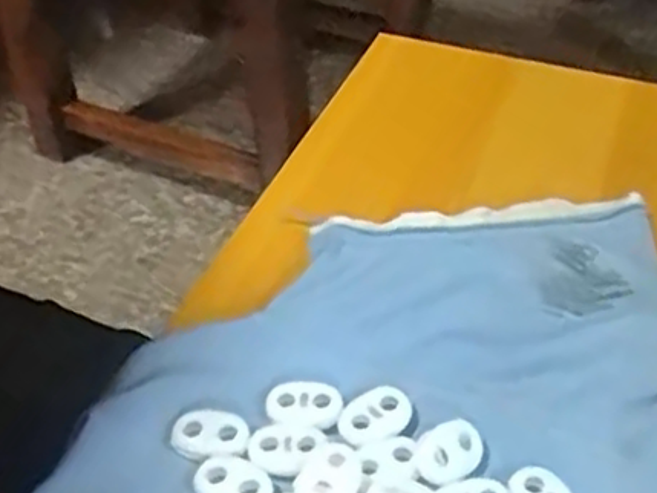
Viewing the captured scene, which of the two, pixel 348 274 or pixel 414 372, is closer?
pixel 414 372

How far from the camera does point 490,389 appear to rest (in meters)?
0.269

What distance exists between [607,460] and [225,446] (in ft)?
0.344

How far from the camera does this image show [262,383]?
0.889ft

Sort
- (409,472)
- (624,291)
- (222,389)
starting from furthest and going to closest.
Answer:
(624,291) → (222,389) → (409,472)

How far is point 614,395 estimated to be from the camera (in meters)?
0.264

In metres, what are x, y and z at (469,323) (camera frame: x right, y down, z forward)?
(0.045, 0.025, 0.289)

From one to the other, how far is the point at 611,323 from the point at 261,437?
0.115 m

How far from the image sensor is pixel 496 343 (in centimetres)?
28.2

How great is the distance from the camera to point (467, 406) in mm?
265

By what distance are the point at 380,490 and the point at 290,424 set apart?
34 mm

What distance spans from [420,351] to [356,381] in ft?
0.079

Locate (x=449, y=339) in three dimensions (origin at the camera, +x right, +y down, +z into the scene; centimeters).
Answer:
(3.8, 2.9, 28.4)

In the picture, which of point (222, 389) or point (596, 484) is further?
point (222, 389)

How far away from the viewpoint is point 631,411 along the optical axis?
0.260 metres

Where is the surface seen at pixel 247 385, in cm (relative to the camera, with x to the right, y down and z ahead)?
(-2.4, 4.1, 27.1)

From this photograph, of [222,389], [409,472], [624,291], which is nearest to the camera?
[409,472]

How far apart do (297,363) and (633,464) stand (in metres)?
0.099

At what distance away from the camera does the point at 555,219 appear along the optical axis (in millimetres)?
319

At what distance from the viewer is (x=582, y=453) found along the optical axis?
25.0cm

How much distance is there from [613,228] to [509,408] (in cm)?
8.4

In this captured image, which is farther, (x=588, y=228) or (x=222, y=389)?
(x=588, y=228)

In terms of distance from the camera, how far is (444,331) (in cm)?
28.7
